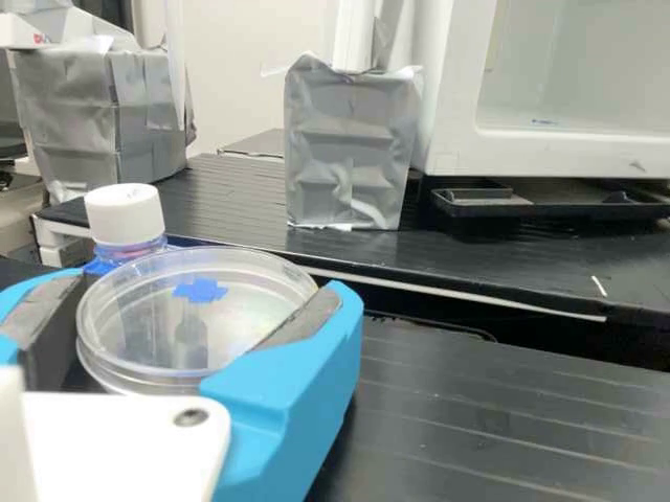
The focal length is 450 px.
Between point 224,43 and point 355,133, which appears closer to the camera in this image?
point 355,133

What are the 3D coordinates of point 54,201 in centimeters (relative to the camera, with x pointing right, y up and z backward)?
(-25.9, 4.5, -42.1)

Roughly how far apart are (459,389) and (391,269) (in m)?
0.127

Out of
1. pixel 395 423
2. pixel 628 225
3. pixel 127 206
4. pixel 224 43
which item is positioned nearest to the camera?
pixel 395 423

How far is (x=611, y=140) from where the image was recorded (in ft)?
1.316

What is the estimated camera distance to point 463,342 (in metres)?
0.214

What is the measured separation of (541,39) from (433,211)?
425mm

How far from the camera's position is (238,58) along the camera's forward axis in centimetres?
111.7

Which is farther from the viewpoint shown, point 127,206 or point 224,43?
point 224,43

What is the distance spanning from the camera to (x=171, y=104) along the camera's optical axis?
44.3cm

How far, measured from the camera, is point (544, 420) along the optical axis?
0.173 metres

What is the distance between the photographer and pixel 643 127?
0.508 metres

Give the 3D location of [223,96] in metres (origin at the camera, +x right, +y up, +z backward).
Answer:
(-0.292, 0.391, -1.160)

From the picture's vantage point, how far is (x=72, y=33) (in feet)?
1.293

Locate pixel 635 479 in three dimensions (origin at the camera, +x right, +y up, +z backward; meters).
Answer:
(0.098, -0.075, -0.151)

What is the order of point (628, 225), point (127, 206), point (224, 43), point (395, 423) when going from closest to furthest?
point (395, 423) → point (127, 206) → point (628, 225) → point (224, 43)

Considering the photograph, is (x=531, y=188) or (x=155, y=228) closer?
(x=155, y=228)

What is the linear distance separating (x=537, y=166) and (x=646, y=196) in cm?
11.2

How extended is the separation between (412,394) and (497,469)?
0.040 meters

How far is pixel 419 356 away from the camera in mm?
203

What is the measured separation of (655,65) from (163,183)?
0.537m

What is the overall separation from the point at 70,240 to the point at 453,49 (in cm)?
32.1

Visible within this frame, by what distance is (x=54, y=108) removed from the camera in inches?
15.24
